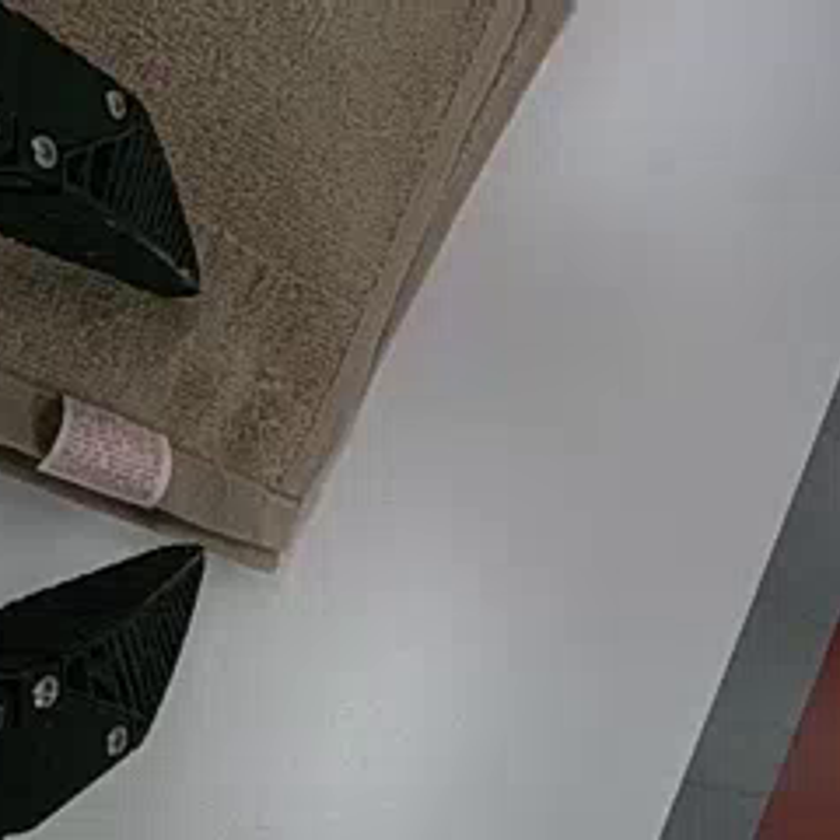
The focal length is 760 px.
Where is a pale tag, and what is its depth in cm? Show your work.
Location: (106, 456)
Endpoints: (98, 493), (123, 417)
Size in the image = √((123 − 98)² + (493 − 417)²) = 80 px
True size ≈ 1.9 cm
Depth = focal length × true size / size in the image = 760 × 1.9 / 80 = 18.1 cm
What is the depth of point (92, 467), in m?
0.173
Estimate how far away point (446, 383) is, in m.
0.242
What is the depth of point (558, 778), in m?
0.292
